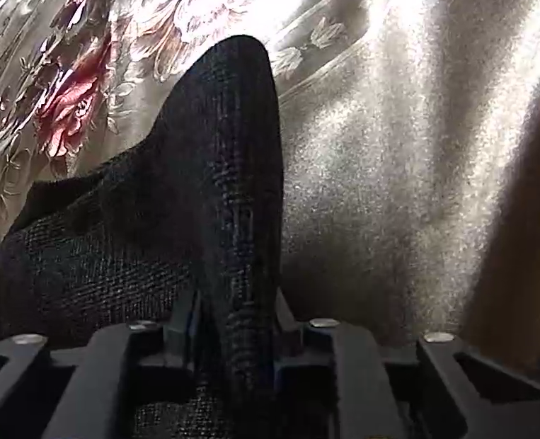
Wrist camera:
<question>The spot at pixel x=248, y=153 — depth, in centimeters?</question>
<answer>The distance from the camera to the spot at pixel x=248, y=153 is 12.5 centimeters.</answer>
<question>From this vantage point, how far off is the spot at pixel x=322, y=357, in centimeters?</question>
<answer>The spot at pixel x=322, y=357 appears at a camera distance of 9.3 centimeters.</answer>
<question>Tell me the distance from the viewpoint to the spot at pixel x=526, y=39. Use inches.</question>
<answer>The spot at pixel x=526, y=39 has a depth from the camera of 5.8 inches.</answer>
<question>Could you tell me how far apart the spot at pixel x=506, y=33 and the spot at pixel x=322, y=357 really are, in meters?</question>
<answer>The spot at pixel x=506, y=33 and the spot at pixel x=322, y=357 sit about 0.125 meters from each other.</answer>
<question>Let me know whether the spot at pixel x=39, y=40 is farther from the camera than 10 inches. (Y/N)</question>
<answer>Y</answer>
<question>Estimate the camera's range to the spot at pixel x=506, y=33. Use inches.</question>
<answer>The camera is separated from the spot at pixel x=506, y=33 by 6.0 inches.</answer>
